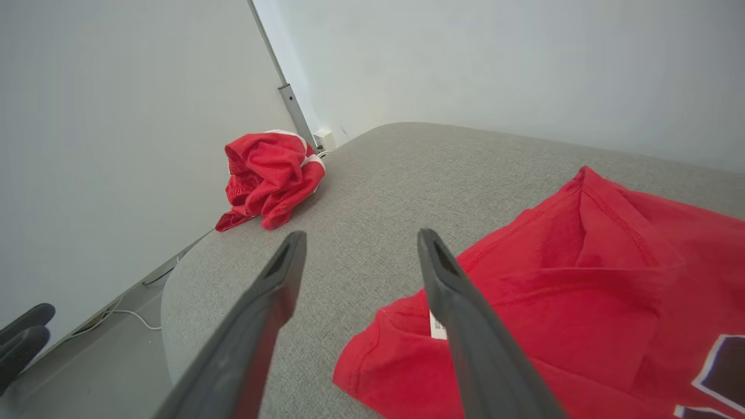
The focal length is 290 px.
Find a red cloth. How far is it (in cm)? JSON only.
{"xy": [277, 169], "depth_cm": 33.3}
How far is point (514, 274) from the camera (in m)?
0.178
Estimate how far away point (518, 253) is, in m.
0.202
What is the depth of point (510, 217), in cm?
24.1
